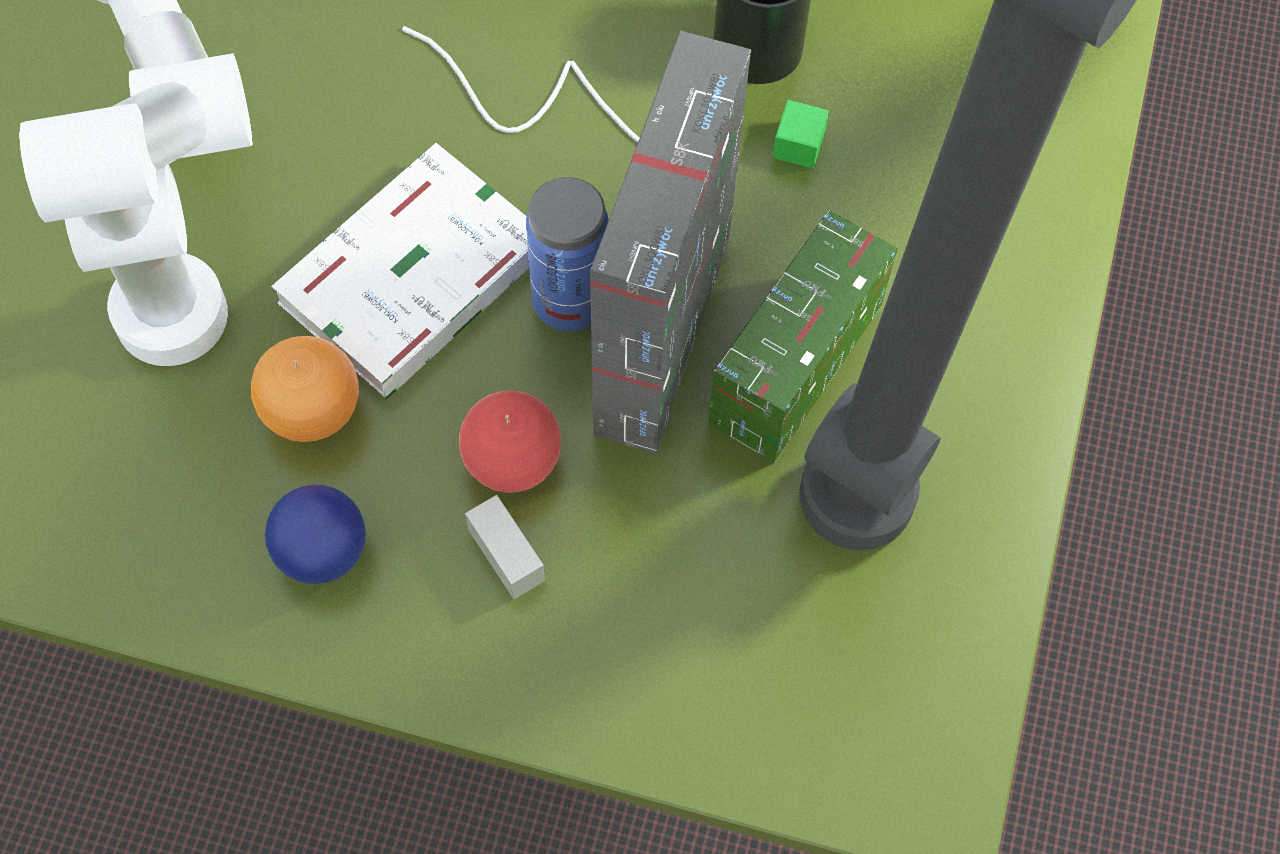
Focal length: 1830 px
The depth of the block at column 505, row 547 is 4.5 ft.
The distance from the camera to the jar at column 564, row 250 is 4.5 ft.
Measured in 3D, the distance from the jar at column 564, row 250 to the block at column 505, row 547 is 0.7 ft.
